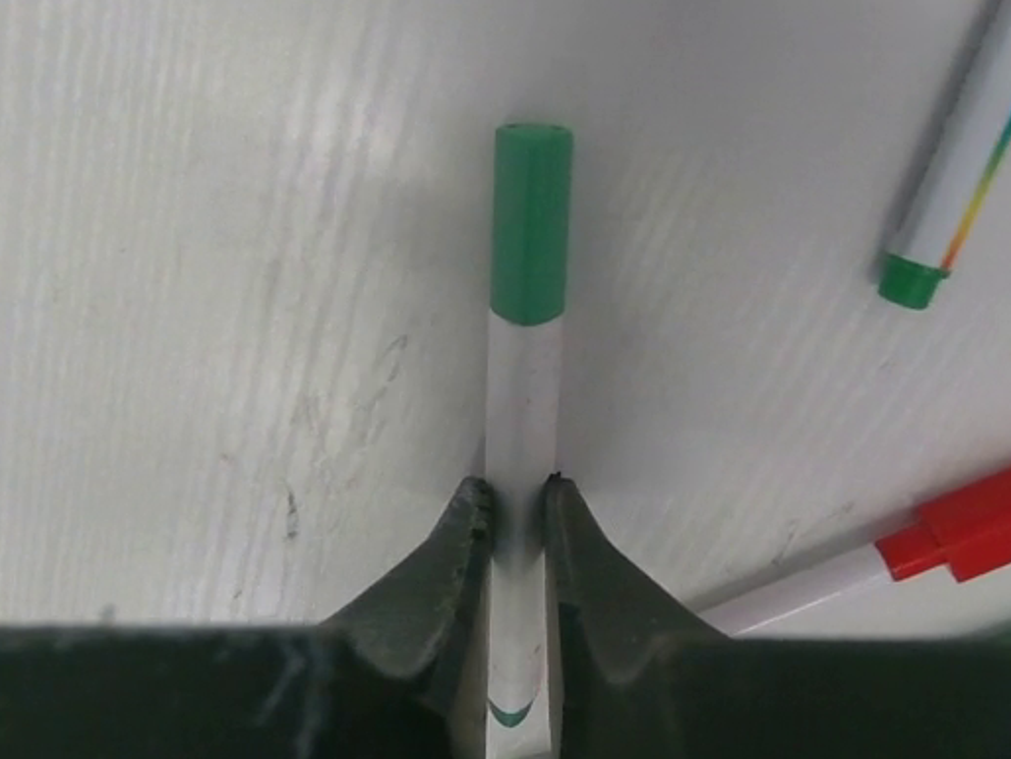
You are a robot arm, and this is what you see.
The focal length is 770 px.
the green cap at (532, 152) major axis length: 3.1 centimeters.
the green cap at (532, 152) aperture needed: 1.1 centimeters.
